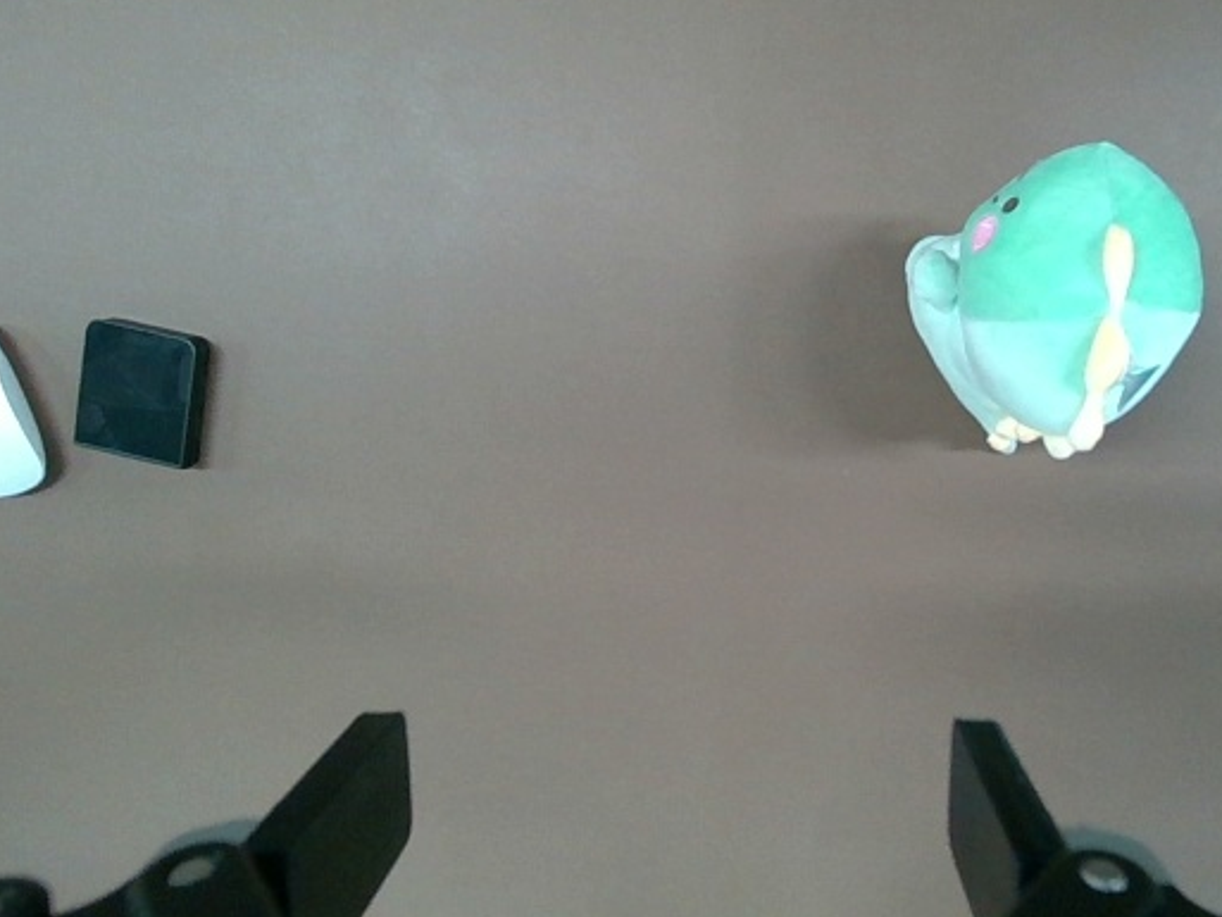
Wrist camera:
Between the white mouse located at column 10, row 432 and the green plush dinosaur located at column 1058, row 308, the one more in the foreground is the green plush dinosaur.
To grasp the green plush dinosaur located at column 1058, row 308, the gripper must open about 4.4 inches.
